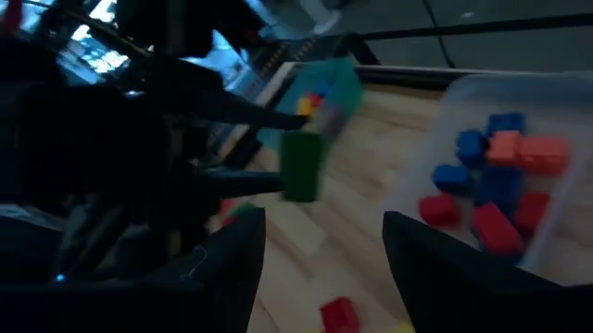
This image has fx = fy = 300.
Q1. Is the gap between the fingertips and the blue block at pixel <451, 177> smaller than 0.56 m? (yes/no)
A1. yes

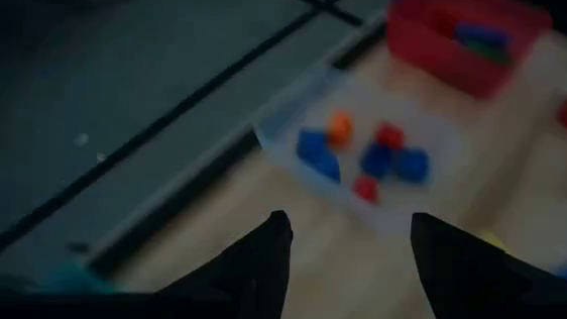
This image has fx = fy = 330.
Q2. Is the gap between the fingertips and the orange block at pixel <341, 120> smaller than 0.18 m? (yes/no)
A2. no

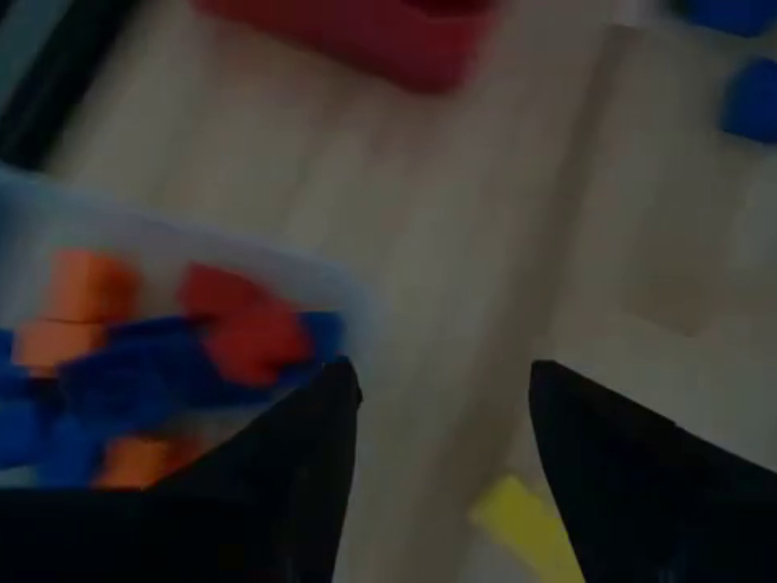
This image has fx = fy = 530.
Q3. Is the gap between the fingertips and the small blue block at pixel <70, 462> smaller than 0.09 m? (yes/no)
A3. no

